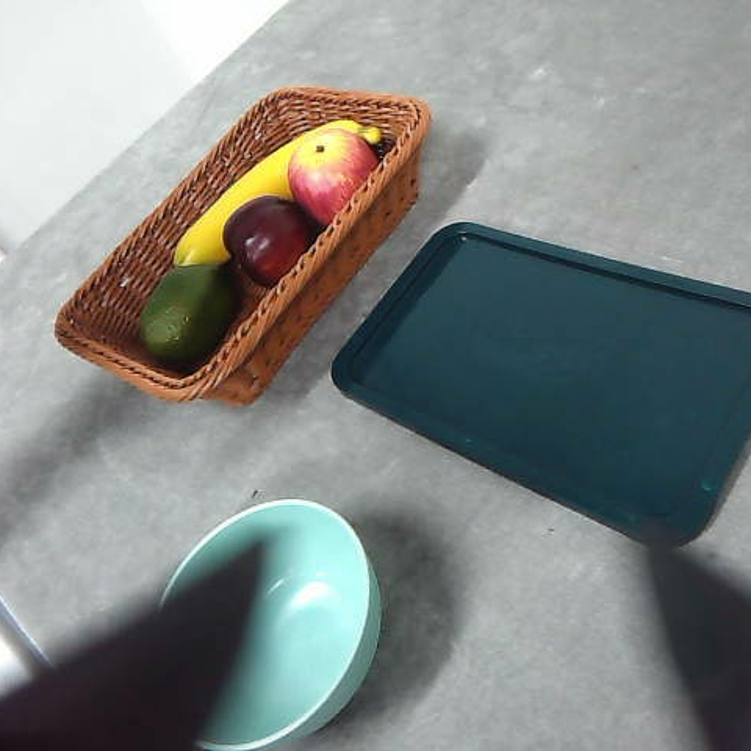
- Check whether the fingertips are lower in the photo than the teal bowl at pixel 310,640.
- No.
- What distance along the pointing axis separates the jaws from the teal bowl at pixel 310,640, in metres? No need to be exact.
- Something like 0.20 metres.
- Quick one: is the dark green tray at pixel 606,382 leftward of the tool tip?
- No.
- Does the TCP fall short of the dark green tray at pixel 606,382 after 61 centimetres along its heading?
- No.
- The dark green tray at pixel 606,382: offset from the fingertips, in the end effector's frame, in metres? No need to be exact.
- It's 0.09 metres right, 0.08 metres down and 0.28 metres forward in the gripper's frame.
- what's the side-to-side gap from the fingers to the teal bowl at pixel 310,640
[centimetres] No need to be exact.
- From here, 8 centimetres left.
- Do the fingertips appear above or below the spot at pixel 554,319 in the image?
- The fingertips appear below the spot at pixel 554,319 in the image.
